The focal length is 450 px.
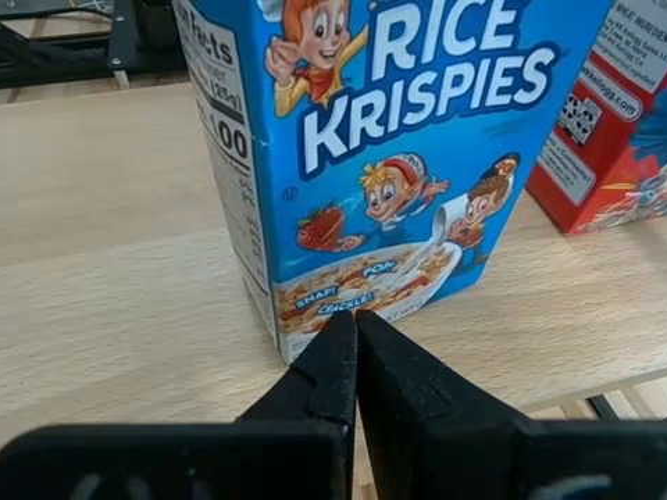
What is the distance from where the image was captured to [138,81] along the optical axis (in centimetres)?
50.1

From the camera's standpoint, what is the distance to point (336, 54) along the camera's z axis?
0.07 m

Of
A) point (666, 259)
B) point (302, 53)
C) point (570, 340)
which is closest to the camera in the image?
point (302, 53)

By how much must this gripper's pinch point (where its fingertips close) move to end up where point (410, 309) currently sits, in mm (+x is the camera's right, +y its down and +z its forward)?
(18, 0, 36)

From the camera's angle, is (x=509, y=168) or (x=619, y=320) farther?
(x=619, y=320)

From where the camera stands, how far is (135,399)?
0.419 ft

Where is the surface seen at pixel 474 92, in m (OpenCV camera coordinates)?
(0.027, -0.031, 0.089)

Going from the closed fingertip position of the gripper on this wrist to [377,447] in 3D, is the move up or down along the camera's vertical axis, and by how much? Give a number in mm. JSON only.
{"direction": "down", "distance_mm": 17}

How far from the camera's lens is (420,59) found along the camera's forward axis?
0.08 metres

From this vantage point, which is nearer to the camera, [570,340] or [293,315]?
[293,315]

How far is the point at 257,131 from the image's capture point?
72 millimetres

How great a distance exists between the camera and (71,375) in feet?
0.43

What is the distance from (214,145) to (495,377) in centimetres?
10.6

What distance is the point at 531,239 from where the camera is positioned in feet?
0.57

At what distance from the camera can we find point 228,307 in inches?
5.84

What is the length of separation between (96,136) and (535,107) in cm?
18.5

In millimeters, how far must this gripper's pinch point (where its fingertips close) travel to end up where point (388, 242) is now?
22

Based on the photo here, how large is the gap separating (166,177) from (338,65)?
136 mm

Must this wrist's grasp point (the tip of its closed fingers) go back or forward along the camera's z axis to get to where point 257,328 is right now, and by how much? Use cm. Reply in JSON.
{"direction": "forward", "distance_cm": 3.5}

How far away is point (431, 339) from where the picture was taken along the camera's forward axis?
0.14 m

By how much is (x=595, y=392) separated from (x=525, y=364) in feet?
0.07

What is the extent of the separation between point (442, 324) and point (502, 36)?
3.59 inches

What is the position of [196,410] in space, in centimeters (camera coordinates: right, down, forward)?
(-3.9, 4.6, 12.7)

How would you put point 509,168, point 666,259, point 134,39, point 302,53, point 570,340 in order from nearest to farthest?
point 302,53 → point 509,168 → point 570,340 → point 666,259 → point 134,39

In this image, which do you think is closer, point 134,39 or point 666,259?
point 666,259

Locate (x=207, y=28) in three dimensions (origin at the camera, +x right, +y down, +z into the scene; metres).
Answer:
(-0.018, -0.032, 0.064)

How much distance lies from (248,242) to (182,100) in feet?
0.49
